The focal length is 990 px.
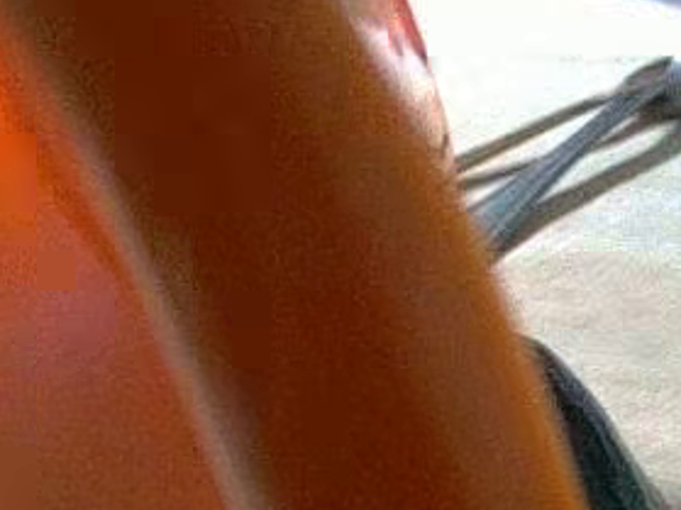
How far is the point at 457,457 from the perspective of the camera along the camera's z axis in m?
0.063

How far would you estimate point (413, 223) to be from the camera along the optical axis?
66mm

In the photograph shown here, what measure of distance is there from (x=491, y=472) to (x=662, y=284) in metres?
0.152

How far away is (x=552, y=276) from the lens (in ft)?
0.695

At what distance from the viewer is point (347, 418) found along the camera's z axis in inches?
2.48

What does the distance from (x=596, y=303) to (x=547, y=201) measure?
51 mm

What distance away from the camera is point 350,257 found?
0.210 feet

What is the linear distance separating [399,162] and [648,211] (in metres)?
0.183

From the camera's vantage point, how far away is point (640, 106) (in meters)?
0.293

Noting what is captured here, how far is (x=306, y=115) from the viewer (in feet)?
0.210

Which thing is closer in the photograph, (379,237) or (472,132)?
(379,237)

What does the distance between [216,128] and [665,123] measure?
243mm

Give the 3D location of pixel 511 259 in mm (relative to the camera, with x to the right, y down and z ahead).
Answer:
(38, 1, 221)

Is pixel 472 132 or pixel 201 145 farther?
pixel 472 132

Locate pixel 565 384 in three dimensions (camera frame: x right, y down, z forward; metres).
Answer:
(0.021, 0.012, 0.093)

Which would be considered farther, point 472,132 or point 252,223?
point 472,132

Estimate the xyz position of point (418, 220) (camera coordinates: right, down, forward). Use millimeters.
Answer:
(5, -2, 66)

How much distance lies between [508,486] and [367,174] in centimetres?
2.2

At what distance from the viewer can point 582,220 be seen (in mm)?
234

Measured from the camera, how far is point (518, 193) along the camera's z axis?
0.811ft
